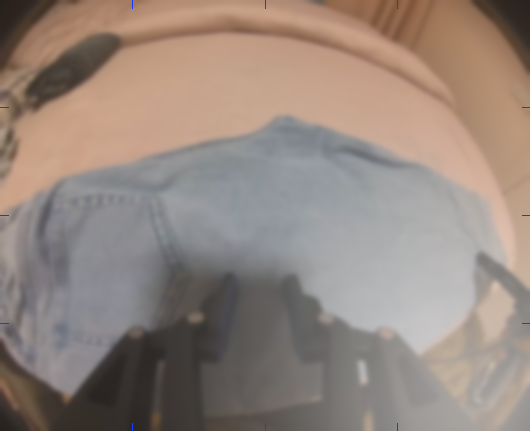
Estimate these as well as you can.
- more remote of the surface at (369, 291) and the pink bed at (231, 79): pink bed at (231, 79)
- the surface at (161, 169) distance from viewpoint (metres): 0.131
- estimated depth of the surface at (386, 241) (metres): 0.141
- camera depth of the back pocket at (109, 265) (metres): 0.100
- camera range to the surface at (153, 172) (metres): 0.128
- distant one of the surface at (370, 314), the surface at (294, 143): surface at (294, 143)
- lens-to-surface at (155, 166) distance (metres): 0.131
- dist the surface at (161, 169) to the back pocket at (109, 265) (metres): 0.075
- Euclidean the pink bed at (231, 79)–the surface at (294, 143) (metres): 0.144
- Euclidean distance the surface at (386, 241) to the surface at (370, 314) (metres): 0.058
